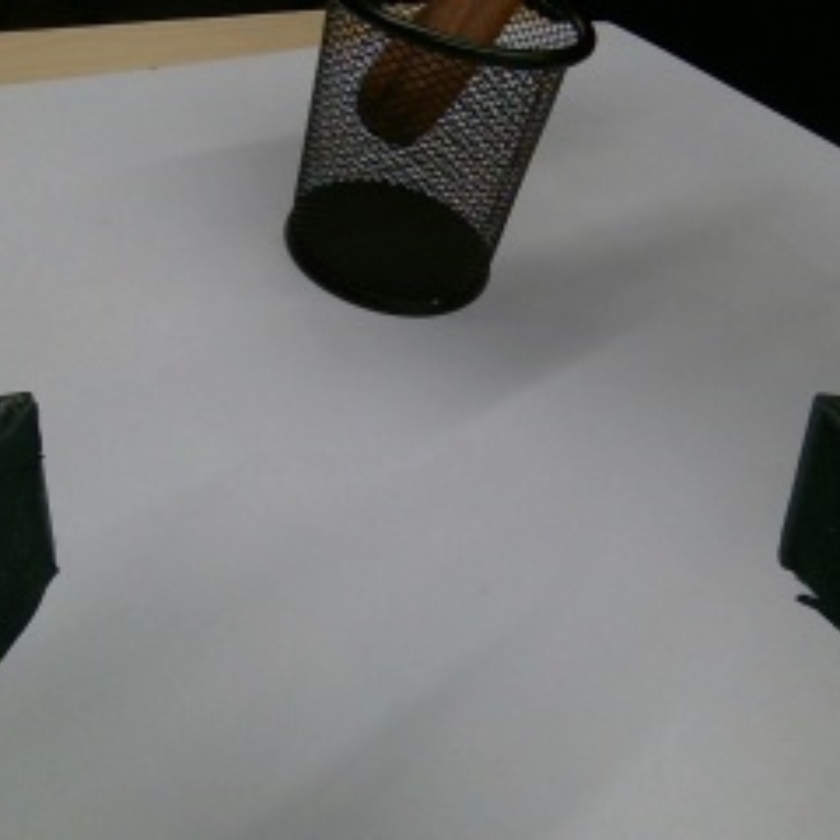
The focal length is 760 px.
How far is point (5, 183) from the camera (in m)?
0.28
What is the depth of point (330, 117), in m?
0.25
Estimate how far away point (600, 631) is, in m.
0.20
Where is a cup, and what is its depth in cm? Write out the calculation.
Position in the image: (414, 180)
Endpoints: (311, 126), (527, 167)
Size in pixels = √((527 − 311)² + (167 − 126)²) = 220 px
True size ≈ 7.4 cm
Depth = focal length × true size ÷ size in pixels = 760 × 7.4 ÷ 220 = 25.6 cm
